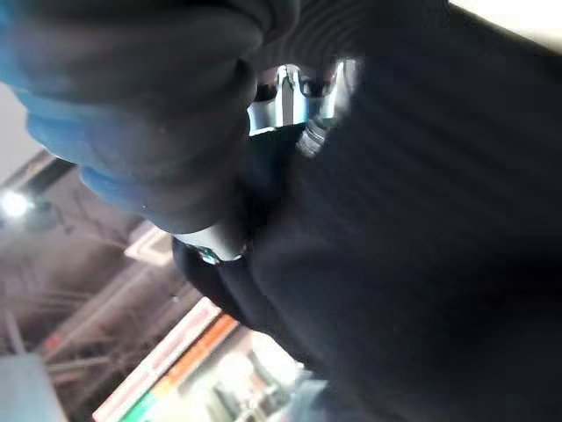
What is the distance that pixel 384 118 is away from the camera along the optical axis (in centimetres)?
6.1

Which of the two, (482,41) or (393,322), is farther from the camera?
(393,322)

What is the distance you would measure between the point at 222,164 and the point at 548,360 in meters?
0.08

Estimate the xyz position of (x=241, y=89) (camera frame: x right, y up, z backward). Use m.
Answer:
(-0.006, 0.031, -0.063)

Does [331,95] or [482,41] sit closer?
[482,41]

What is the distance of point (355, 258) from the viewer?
74 mm

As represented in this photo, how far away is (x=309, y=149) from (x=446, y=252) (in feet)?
0.14

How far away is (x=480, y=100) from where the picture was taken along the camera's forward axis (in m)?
0.05

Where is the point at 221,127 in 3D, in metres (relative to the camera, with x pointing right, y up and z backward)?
(-0.011, 0.022, -0.062)

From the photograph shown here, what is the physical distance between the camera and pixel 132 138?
0.06 meters

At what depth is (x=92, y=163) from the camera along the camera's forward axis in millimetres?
62

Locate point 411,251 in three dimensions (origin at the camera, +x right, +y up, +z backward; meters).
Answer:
(0.034, -0.006, -0.067)

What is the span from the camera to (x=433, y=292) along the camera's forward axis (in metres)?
0.07

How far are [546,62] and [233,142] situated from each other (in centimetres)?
6.1

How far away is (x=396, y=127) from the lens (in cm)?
6.0

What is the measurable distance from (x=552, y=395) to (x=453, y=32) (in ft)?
0.24

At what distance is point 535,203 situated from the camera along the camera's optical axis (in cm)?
5.4

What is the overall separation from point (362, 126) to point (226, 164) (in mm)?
33

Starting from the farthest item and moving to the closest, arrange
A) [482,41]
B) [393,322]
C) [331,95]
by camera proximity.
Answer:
[331,95]
[393,322]
[482,41]

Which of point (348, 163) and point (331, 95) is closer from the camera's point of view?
point (348, 163)

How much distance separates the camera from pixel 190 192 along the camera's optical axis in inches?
2.68

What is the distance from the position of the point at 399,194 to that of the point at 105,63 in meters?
0.06

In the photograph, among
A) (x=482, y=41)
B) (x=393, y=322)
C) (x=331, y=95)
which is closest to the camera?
(x=482, y=41)
